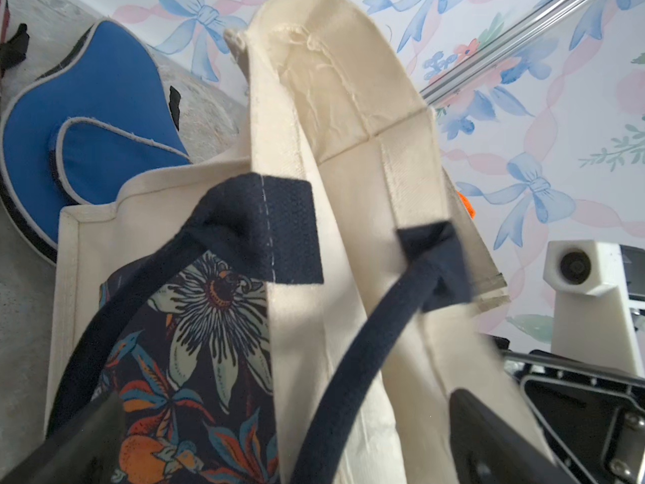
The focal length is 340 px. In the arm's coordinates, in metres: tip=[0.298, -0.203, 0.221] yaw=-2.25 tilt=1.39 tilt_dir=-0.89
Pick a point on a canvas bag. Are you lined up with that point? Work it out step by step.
Canvas bag: at (343, 128)
Spot straight below the gripper: (270, 409)
Offset right in the image ~ 0.009 m
Offset up in the image ~ 0.119 m
Image right, in the arm's axes = (cos(yaw), sin(yaw)) = (cos(-2.25), sin(-2.25)) = (-0.628, -0.778)
Image up, in the arm's axes = (-sin(yaw), cos(yaw)) = (0.778, -0.628)
Move = offset right * image right + offset up * image up = 0.009 * (-0.628, -0.778) + 0.119 * (0.778, -0.628) = (0.087, -0.082) m
Goal = tip + move = (0.298, -0.203) + (0.087, -0.082) = (0.385, -0.285) m
Distance to move = sqrt(0.087**2 + (-0.082)**2) = 0.120 m
Lined up (within 0.02 m)? 0.120 >= 0.02, so no
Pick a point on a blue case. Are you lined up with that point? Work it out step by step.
Blue case: at (88, 131)
Spot straight below the gripper: (270, 409)
Offset right in the image ~ -0.077 m
Offset up in the image ~ 0.216 m
Image right, in the arm's axes = (cos(yaw), sin(yaw)) = (cos(-2.25), sin(-2.25)) = (-0.628, -0.778)
Image up, in the arm's axes = (-sin(yaw), cos(yaw)) = (0.778, -0.628)
Move = offset right * image right + offset up * image up = -0.077 * (-0.628, -0.778) + 0.216 * (0.778, -0.628) = (0.216, -0.076) m
Goal = tip + move = (0.298, -0.203) + (0.216, -0.076) = (0.514, -0.279) m
Distance to move = sqrt(0.216**2 + (-0.076)**2) = 0.229 m
Lined up (within 0.02 m)? 0.229 >= 0.02, so no
